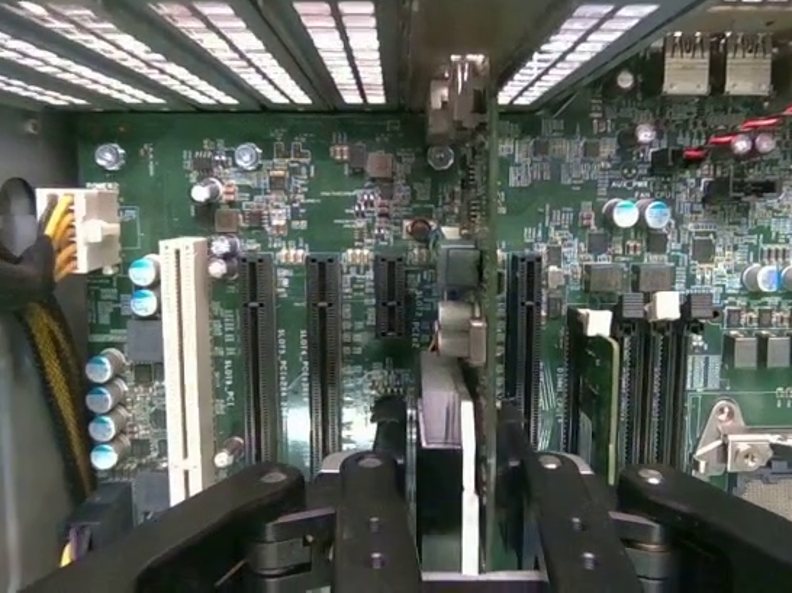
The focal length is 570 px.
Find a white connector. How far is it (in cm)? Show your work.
Position in the image: (95, 212)
Edge pixels: (77, 189), (77, 273)
Size in pixels = 273 - 189 = 84 px
Actual size ~ 2.3 cm
Depth = focal length * actual size / size in pixels = 570 * 2.3 / 84 = 15.6 cm
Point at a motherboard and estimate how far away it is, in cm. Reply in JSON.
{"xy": [721, 241], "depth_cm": 17.9}
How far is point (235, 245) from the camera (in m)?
0.173
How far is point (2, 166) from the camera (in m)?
0.149
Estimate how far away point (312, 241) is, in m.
0.176
